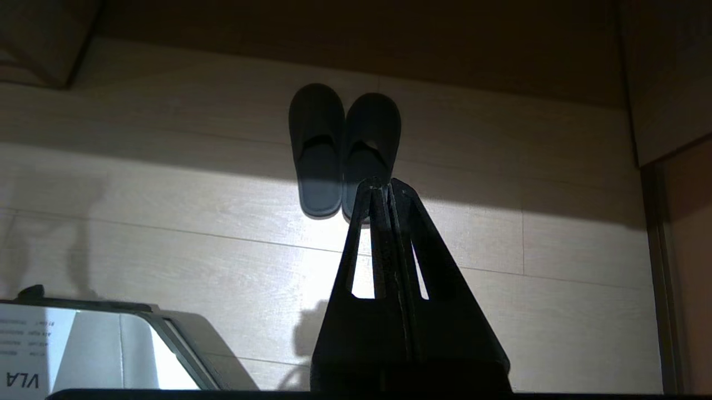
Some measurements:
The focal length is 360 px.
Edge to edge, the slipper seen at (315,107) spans 89 millimeters.
